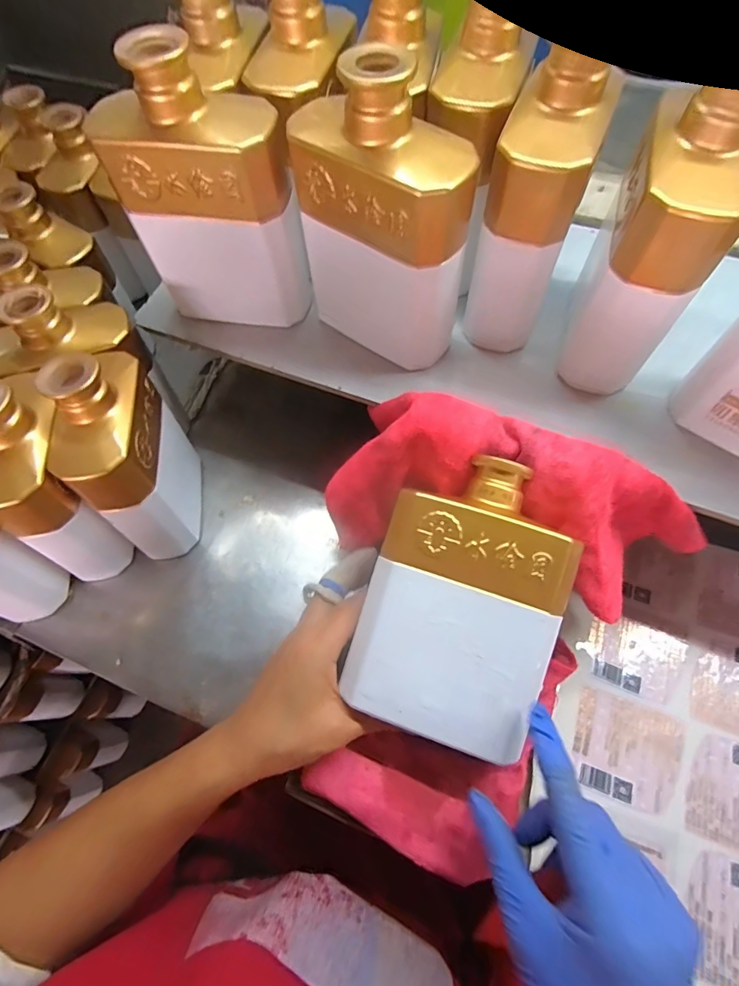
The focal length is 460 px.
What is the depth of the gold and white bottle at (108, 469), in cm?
35.5
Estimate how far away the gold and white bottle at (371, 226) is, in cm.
28.9
